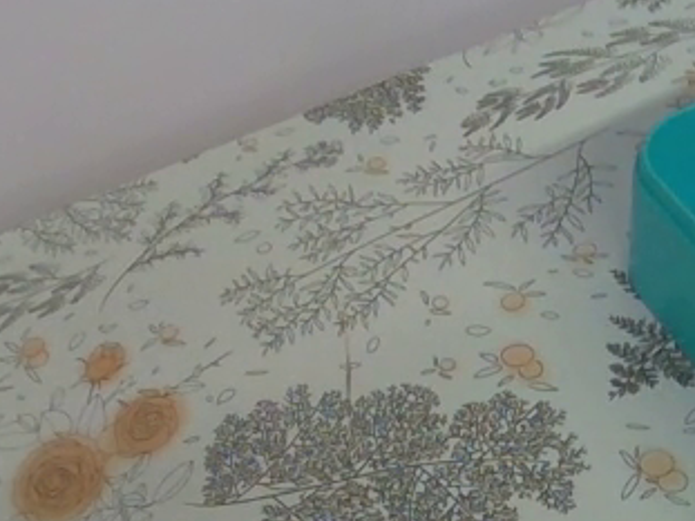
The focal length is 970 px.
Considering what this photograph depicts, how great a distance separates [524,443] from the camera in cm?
33.6

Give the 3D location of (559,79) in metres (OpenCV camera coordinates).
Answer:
(0.087, -0.076, 0.446)

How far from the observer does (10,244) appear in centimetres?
45.1

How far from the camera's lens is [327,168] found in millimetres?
439

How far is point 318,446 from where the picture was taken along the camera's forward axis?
0.349 m

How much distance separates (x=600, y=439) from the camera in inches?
13.10

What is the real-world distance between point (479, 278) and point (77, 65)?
0.200 meters

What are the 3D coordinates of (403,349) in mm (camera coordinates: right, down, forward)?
(19, 34, 370)

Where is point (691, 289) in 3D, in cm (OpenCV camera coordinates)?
(10.4, 1.0, 32.4)

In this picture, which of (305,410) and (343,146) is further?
(343,146)

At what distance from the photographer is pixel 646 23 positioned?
458mm

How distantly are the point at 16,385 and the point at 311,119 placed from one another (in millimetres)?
184

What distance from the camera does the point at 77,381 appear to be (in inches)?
15.33

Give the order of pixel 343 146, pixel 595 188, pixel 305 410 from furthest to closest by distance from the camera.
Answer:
pixel 343 146 > pixel 595 188 > pixel 305 410

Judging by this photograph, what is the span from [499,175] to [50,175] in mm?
210

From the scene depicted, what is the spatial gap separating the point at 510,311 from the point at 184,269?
5.43 inches

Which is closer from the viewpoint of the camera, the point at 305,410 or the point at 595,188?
the point at 305,410

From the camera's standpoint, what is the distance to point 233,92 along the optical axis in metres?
0.467

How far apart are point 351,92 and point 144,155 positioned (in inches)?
4.13

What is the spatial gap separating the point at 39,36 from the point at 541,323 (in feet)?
0.789

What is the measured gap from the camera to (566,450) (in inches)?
13.05

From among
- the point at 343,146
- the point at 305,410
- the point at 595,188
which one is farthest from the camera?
the point at 343,146
